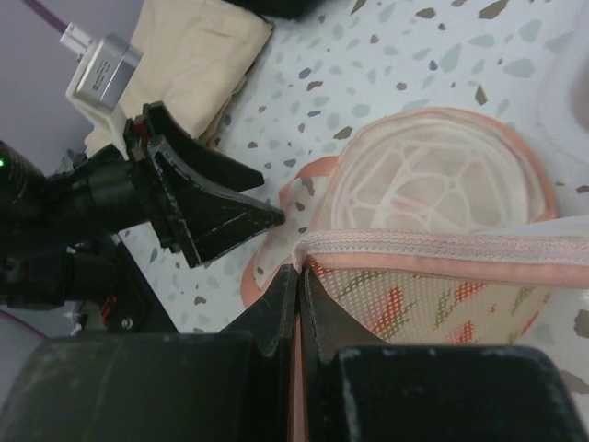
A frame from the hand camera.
The distance from the camera to the surface at x=172, y=306 comes out to 44.1 cm.
Of the surface at x=484, y=363 and the surface at x=388, y=197, the more distant from the viewpoint is the surface at x=388, y=197.
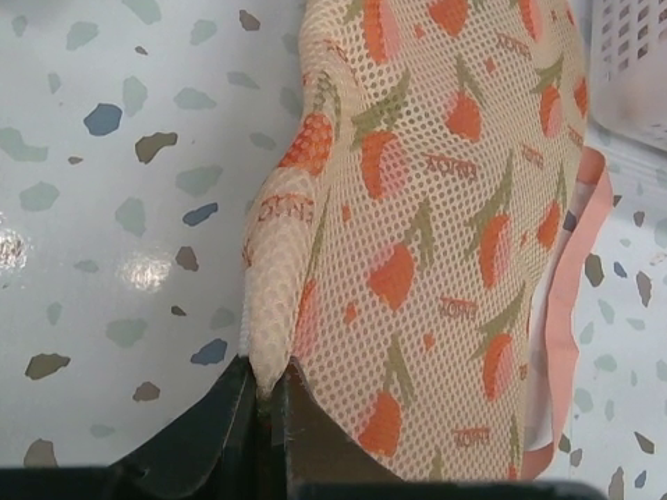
The distance from the camera to the surface at x=318, y=334 comes out to 17.5 cm.
Of the surface at x=99, y=332 and the surface at x=18, y=493, the more distant from the viewpoint is the surface at x=99, y=332.
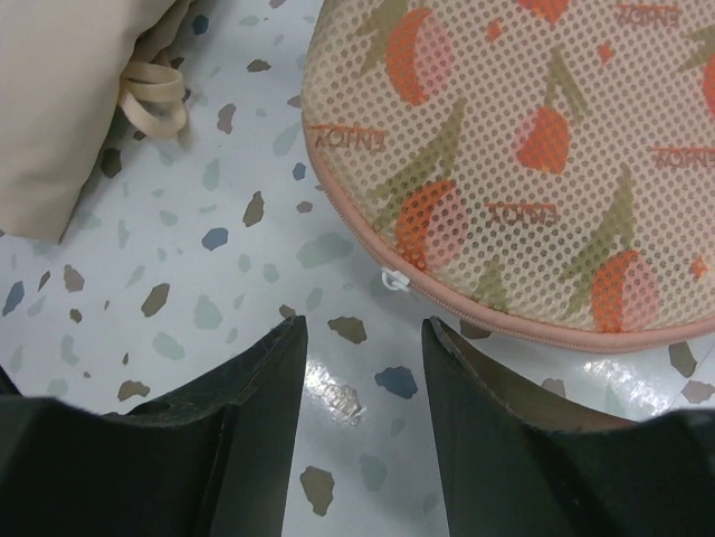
The distance from the camera to the surface at x=613, y=85 comes out to 13.6 cm.
Of the surface at x=207, y=223 and the surface at x=60, y=471, the more distant from the viewpoint is the surface at x=207, y=223.
